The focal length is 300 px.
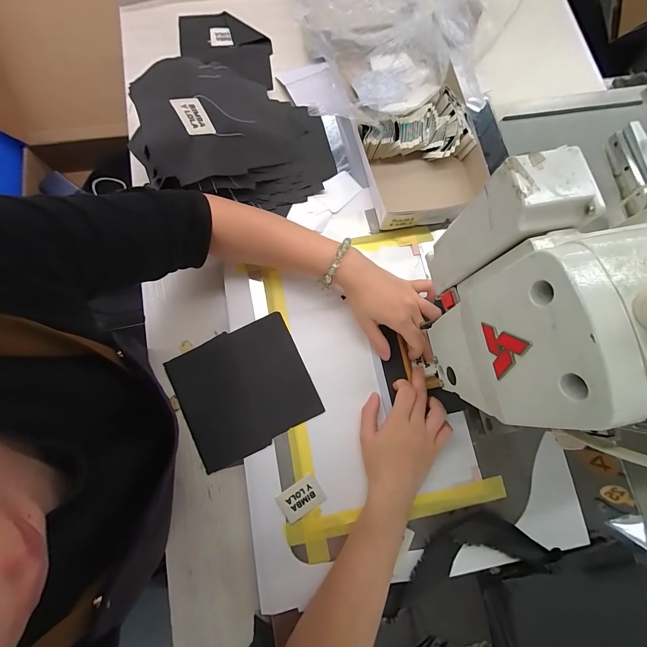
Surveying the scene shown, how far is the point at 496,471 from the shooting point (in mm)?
367

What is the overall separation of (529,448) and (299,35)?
71.5cm

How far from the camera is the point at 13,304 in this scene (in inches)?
7.57

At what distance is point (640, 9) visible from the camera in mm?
785

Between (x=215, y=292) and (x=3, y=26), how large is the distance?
2.313 feet

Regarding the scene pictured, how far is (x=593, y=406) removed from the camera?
144mm

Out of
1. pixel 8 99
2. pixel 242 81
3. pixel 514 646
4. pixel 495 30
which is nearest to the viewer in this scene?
pixel 514 646

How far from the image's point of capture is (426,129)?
1.457ft

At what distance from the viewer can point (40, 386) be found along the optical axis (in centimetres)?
21.8

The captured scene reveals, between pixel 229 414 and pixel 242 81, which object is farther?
pixel 242 81

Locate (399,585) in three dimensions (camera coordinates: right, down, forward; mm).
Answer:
(85, 294, 337)

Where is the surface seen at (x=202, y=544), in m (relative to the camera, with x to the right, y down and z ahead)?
(-0.144, 0.264, 0.358)

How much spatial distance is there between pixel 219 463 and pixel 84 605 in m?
0.171

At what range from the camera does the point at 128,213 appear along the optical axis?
0.272 meters

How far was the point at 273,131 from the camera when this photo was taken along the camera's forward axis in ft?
1.413

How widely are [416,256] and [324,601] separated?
1.360 feet

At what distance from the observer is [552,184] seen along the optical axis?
168mm

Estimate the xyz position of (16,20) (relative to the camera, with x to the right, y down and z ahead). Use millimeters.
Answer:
(-584, -575, 570)

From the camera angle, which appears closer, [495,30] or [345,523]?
[345,523]

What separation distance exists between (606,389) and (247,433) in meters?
0.339

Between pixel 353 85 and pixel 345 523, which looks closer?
pixel 345 523

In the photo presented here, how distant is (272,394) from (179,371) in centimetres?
12.6

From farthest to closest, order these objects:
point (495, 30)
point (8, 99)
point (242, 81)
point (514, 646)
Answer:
point (8, 99)
point (242, 81)
point (495, 30)
point (514, 646)
